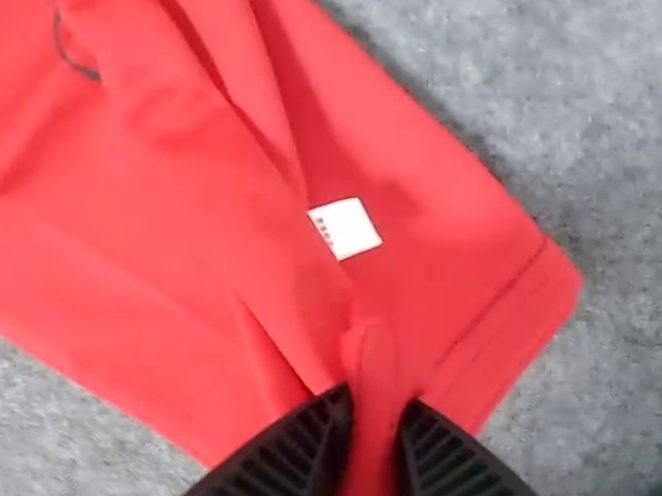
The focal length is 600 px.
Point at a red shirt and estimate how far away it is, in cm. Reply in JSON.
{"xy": [175, 249], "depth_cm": 18.3}
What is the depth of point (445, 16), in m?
0.17
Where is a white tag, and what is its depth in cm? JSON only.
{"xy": [344, 227], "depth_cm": 18.0}
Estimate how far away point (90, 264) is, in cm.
18.4
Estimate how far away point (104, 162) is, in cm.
17.6
